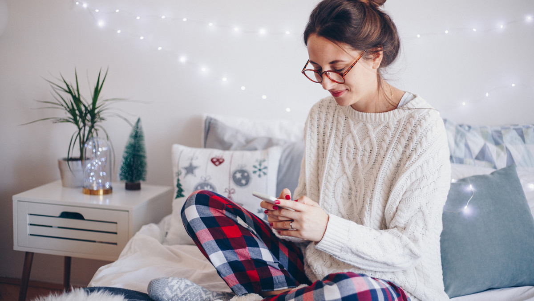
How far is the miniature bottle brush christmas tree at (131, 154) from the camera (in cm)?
177.4
